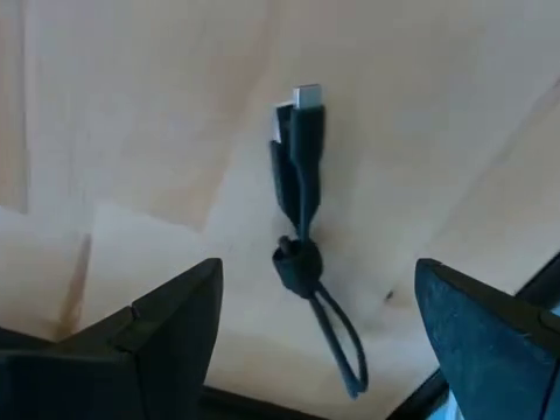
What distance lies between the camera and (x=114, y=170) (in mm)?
159

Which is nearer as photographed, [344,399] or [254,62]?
[254,62]

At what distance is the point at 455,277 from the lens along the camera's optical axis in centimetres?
9.0

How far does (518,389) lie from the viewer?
0.064 meters

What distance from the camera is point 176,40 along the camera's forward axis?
13.2cm

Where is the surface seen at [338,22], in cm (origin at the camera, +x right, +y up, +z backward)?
(2.0, 6.4, -12.9)

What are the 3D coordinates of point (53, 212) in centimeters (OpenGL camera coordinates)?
(-10.2, -0.1, -17.0)

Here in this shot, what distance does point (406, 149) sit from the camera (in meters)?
0.156

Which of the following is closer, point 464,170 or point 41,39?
point 41,39

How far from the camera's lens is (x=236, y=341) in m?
0.220

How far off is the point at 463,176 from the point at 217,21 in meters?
0.117

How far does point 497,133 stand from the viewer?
0.498 ft

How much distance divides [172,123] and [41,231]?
3.40 inches

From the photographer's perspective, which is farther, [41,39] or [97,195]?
[97,195]

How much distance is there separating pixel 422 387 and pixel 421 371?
16 mm

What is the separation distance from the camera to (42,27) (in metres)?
0.129

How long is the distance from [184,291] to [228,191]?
0.287 ft
